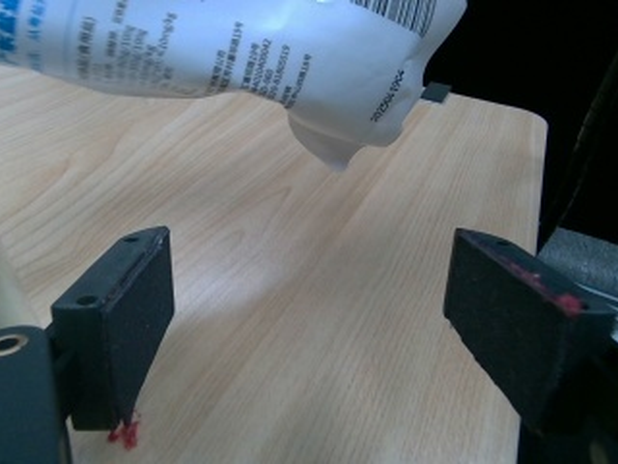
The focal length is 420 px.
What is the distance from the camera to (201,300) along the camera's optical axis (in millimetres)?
175

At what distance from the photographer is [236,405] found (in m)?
0.141

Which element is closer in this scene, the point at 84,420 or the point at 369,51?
the point at 84,420

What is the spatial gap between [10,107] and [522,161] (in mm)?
376

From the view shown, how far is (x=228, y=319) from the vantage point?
0.169m

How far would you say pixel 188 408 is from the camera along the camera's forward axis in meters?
0.138

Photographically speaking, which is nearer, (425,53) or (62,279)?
(425,53)

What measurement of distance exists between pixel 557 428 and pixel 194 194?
0.200 m

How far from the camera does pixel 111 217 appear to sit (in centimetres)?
21.0

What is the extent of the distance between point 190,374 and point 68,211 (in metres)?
0.121

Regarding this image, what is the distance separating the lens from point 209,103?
0.333m

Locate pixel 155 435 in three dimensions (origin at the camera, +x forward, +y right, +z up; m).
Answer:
(0.129, -0.049, -0.065)

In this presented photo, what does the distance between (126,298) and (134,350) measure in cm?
1.0

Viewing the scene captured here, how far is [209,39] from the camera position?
0.394 feet

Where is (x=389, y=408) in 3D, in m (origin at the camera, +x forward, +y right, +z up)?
(0.149, 0.028, -0.062)

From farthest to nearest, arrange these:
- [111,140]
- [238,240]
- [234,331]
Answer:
[111,140] → [238,240] → [234,331]

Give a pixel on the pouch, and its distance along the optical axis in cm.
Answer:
(248, 47), 12.3 cm

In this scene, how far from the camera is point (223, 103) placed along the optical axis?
33.6cm
